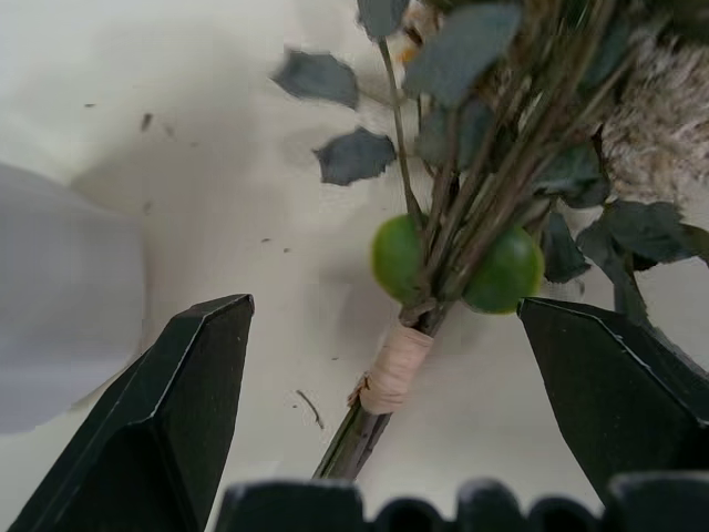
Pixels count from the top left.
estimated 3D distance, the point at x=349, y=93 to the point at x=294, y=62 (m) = 0.023
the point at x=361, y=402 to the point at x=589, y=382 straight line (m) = 0.062
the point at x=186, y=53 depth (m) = 0.170
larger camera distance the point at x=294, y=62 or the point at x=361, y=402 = point at x=294, y=62
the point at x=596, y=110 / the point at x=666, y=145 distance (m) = 0.021
